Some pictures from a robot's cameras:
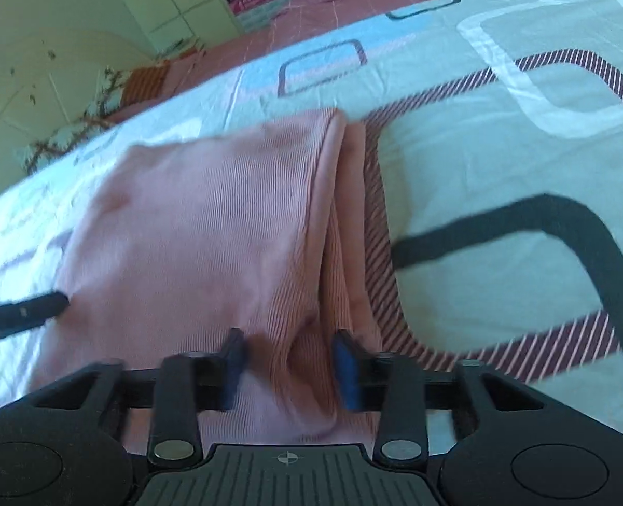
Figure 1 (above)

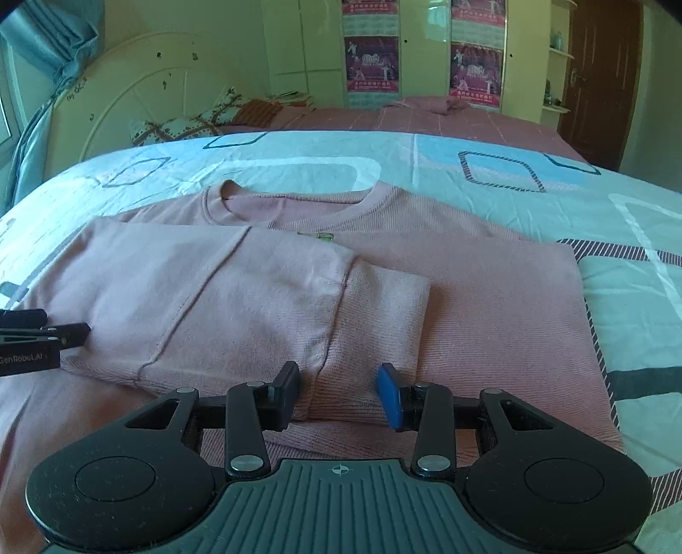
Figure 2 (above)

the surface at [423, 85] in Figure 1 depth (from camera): 310 mm
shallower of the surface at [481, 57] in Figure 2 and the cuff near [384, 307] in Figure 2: The cuff near [384, 307] in Figure 2
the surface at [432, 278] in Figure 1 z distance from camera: 198 mm
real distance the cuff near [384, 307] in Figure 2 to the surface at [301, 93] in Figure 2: 2477 mm
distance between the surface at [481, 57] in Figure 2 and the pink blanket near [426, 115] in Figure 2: 1007 mm
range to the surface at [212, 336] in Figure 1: 164 mm
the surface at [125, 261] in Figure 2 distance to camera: 246 mm
